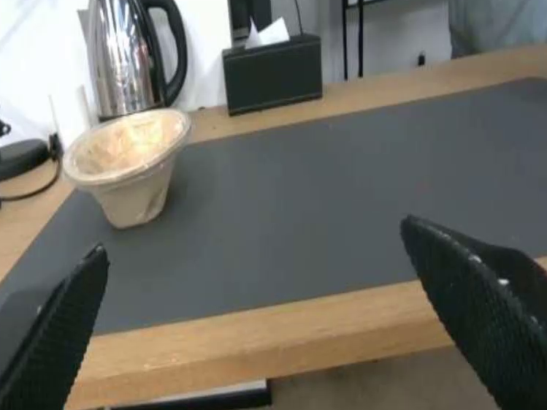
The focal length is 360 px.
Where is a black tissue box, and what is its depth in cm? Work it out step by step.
Position in the image: (277, 74)
Edge pixels: (225, 83), (320, 65)
Size in pixels = √((320 - 225)² + (83 - 65)²) = 97 px
True size ≈ 19.5 cm
Depth = focal length · true size / size in pixels = 360 · 19.5 / 97 = 72.4 cm
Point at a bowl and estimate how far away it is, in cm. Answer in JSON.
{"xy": [119, 147], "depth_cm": 48.4}
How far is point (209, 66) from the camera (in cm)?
82.5
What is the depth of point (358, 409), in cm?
111.7
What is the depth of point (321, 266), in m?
0.28
